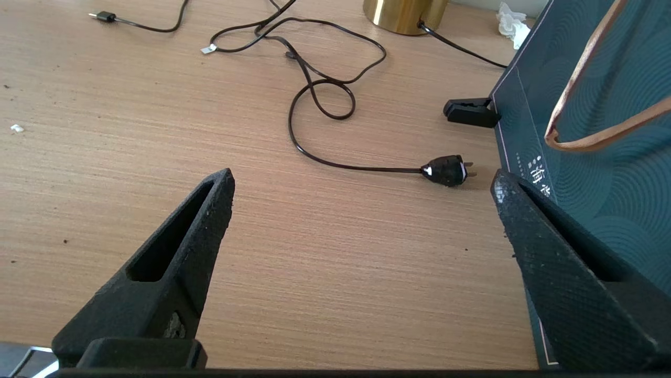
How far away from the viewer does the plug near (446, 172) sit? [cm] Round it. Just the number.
37
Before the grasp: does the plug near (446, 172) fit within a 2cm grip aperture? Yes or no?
No.
